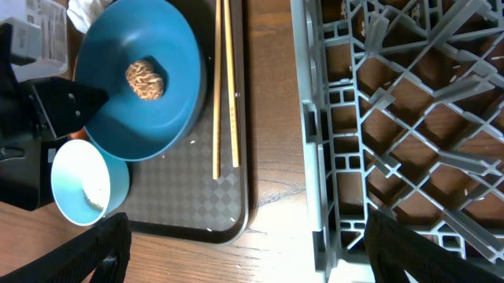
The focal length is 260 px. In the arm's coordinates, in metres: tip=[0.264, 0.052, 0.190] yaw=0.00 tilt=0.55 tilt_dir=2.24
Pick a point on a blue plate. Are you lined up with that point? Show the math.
Blue plate: pixel (140, 31)
Going straight down, the gripper lands at: (315, 171)
Error right in the picture ~ -0.230 m
Error up in the picture ~ 0.181 m
Picture right, in the arm's axes = (cos(yaw), sin(yaw)) = (cos(0.00), sin(0.00)) = (1.000, 0.000)
Picture up, in the arm's axes = (-sin(yaw), cos(yaw)) = (0.000, 1.000)
Move = error right * picture right + error up * picture up = -0.230 * (1.000, 0.000) + 0.181 * (0.000, 1.000) = (-0.230, 0.181) m
Goal = tip + move = (0.264, 0.052) + (-0.230, 0.181) = (0.034, 0.233) m
Length of the move = sqrt((-0.230)**2 + 0.181**2) = 0.293 m
Lined up (within 0.02 m)? 0.293 >= 0.02, so no
